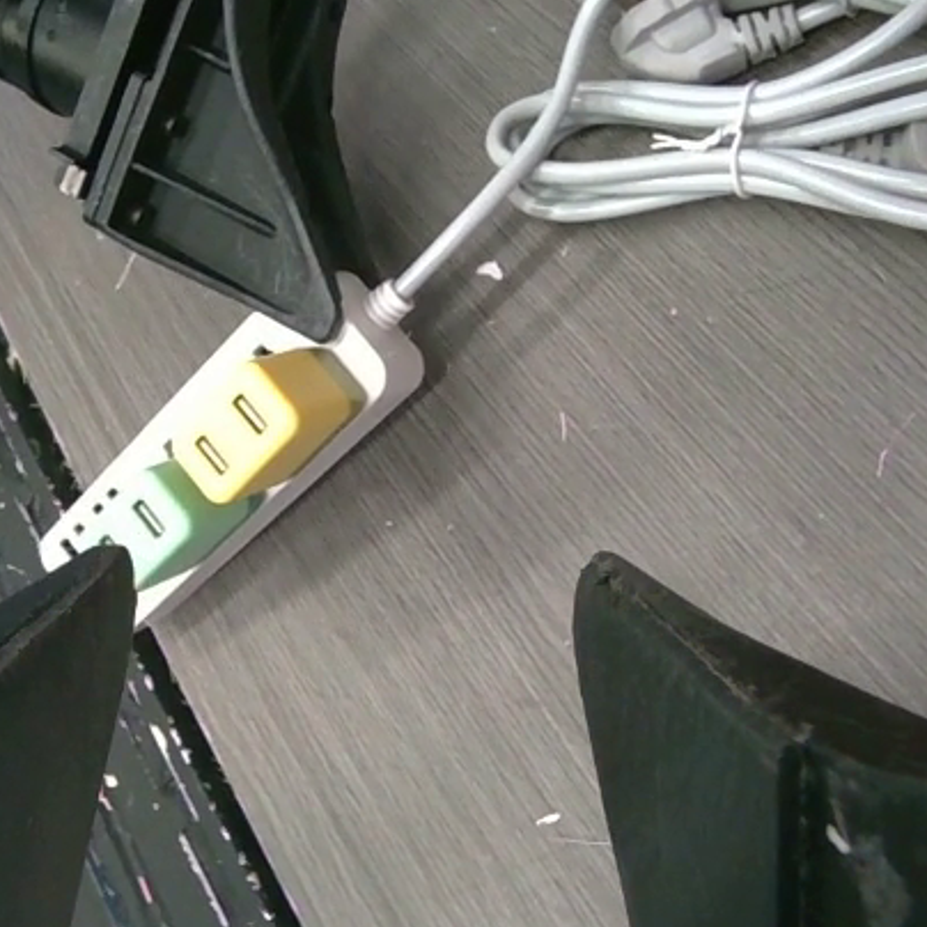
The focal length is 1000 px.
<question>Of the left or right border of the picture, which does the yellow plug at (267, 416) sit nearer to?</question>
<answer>left</answer>
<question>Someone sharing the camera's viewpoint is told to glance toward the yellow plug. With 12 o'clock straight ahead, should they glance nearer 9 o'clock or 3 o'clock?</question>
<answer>9 o'clock</answer>
